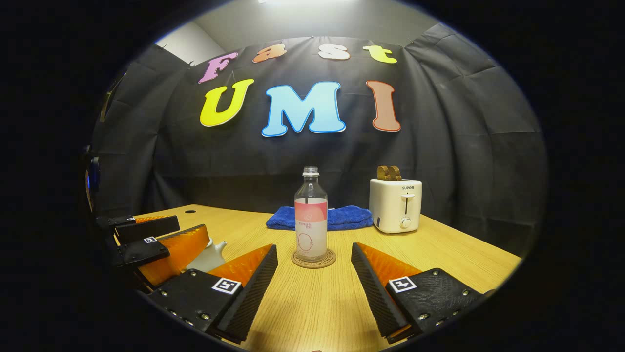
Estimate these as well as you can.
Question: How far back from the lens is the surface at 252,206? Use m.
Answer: About 0.597 m

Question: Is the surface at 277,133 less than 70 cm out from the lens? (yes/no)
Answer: Yes

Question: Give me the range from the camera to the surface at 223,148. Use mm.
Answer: About 590 mm

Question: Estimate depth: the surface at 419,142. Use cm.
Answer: About 49.8 cm

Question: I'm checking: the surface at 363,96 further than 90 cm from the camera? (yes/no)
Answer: No

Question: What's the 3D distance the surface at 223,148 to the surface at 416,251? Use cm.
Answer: About 76.8 cm

